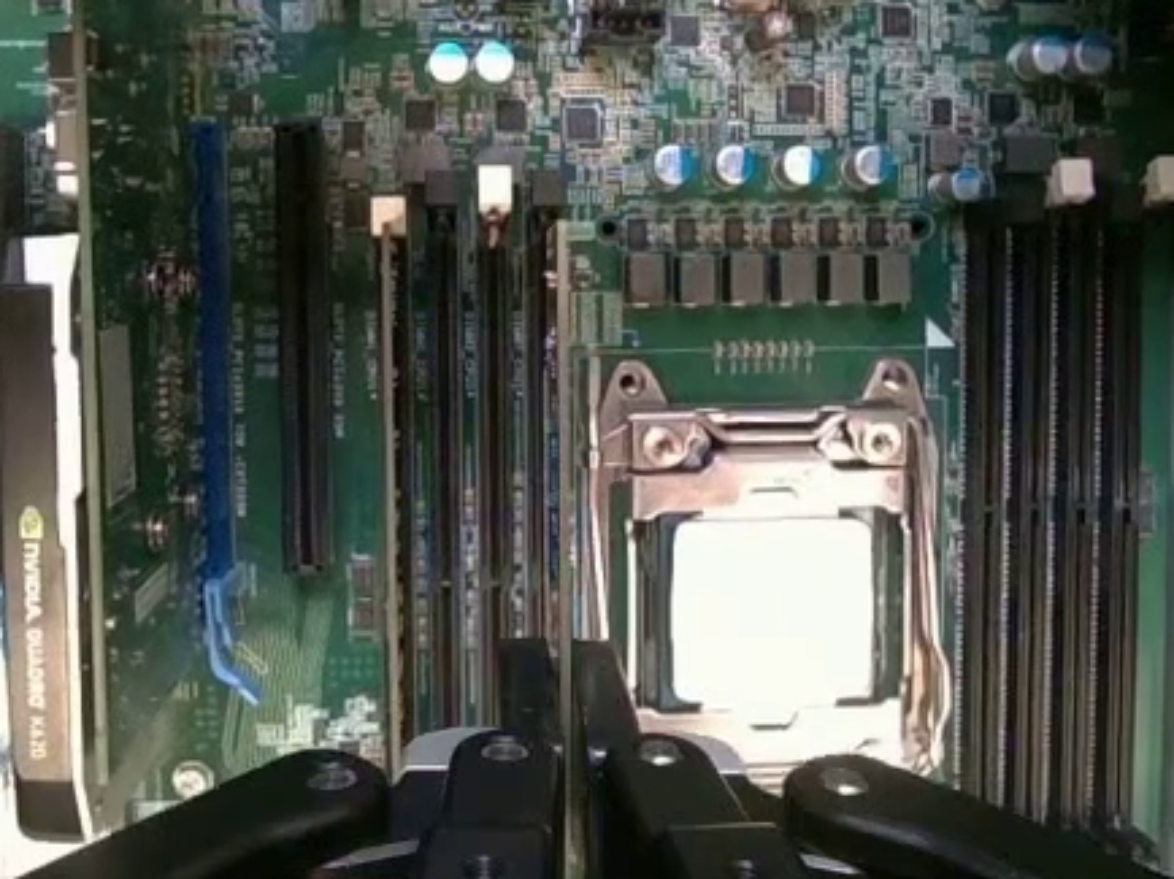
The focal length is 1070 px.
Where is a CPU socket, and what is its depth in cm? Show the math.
Location: (764, 550)
Edges: (593, 579), (936, 559)
Size in the image = √((936 − 593)² + (579 − 559)²) = 344 px
Actual size ≈ 7.3 cm
Depth = focal length × actual size ÷ size in the image = 1070 × 7.3 ÷ 344 = 22.7 cm
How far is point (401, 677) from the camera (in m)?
0.219
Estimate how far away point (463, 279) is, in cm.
21.7
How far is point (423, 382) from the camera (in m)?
0.218
